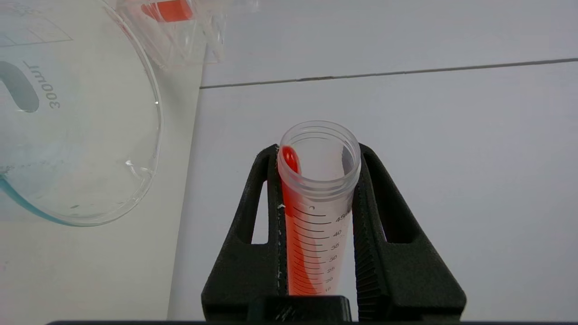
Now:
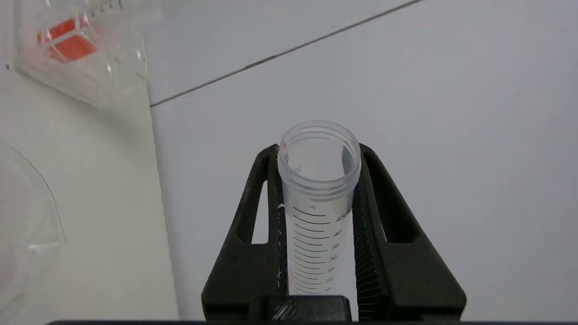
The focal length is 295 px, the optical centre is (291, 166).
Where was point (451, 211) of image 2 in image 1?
[466, 264]
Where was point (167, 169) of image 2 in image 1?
[199, 149]
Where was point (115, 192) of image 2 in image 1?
[154, 154]
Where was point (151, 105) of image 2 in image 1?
[201, 87]
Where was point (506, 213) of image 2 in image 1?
[519, 280]
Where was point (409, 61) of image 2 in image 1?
[455, 116]
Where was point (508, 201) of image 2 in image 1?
[523, 269]
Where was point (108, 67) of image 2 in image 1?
[186, 39]
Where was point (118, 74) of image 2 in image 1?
[193, 47]
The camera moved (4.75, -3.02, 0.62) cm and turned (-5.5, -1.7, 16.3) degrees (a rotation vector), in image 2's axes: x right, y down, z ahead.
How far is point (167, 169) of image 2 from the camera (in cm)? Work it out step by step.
Match in image 1: (199, 149)
Lens distortion: small
With the camera's turn undone = (199, 149) rotated by (5.5, 1.7, -16.3) degrees = (203, 146)
Disparity in x = 203 - 167 = 36 px
Pixels from centre = 203 - 291 = -88 px
Depth = (focal length * move right - pixels from centre * move ahead) / disparity = (295 * 4.75 - (-88) * 0.62) / 36 = (1401.25 - (-54.56)) / 36 = 1455.81 / 36 = 40.4 cm
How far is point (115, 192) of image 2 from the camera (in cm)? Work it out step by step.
Match in image 1: (154, 154)
Lens distortion: small
With the camera's turn undone = (154, 154) rotated by (5.5, 1.7, -16.3) degrees = (162, 164)
Disparity in x = 162 - 115 = 47 px
Pixels from centre = 162 - 291 = -129 px
Depth = (focal length * move right - pixels from centre * move ahead) / disparity = (295 * 4.75 - (-129) * 0.62) / 47 = (1401.25 - (-79.98)) / 47 = 1481.23 / 47 = 31.5 cm
